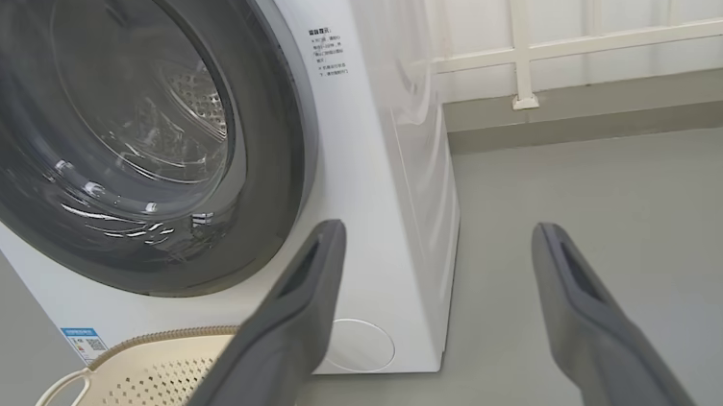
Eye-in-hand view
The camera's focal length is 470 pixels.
Input: Camera-to-white railing near column 672, row 28 range? No need to be exact.
Output: ~956 mm
Input: Point column 339, row 33 — depth? No need to be exact.
Output: ~418 mm
Input: Which one is more in the foreground, point column 157, row 35 or point column 508, row 291?
Output: point column 157, row 35
Input: I'd like to know which is nearer the camera: the white washing machine near column 376, row 54 or point column 685, row 66.
Output: the white washing machine near column 376, row 54
Input: What's nearer the camera in this picture, point column 558, row 84 or point column 391, row 53?
Output: point column 391, row 53
Input: Can you tell how far point column 387, row 76 is from the camera? No need to be exact.
Output: ~487 mm
